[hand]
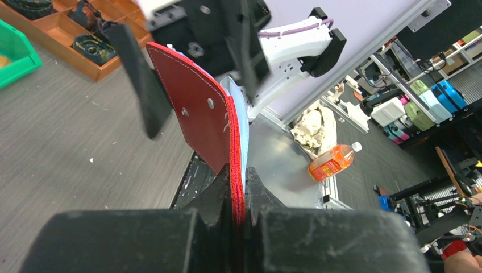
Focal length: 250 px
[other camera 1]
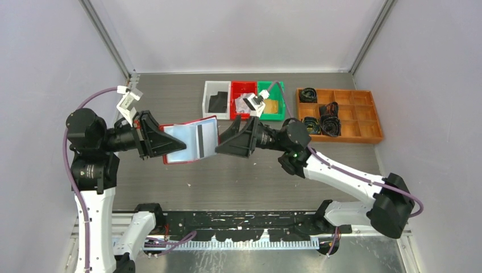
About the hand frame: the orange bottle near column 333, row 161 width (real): 3 inches
